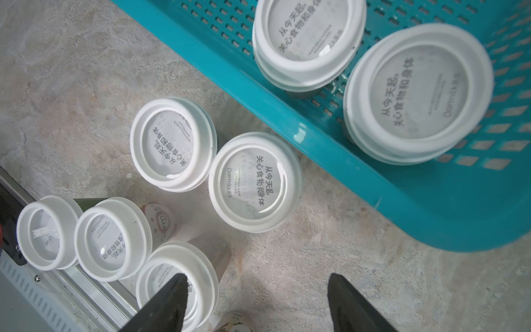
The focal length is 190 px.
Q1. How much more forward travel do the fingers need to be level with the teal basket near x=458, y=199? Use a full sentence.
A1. To be level with the teal basket near x=458, y=199, the gripper must still advance 1.9 cm.

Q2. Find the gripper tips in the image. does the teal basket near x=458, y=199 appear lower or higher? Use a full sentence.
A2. In the image, the teal basket near x=458, y=199 appears higher than the gripper tips.

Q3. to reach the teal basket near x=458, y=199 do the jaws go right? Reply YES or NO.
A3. YES

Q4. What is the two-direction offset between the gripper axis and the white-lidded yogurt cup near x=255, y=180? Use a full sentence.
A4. The in-plane displacement from the gripper axis to the white-lidded yogurt cup near x=255, y=180 amounts to 0.3 cm to the left and 2.0 cm up.

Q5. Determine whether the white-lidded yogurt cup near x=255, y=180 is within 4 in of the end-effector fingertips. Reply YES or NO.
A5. YES

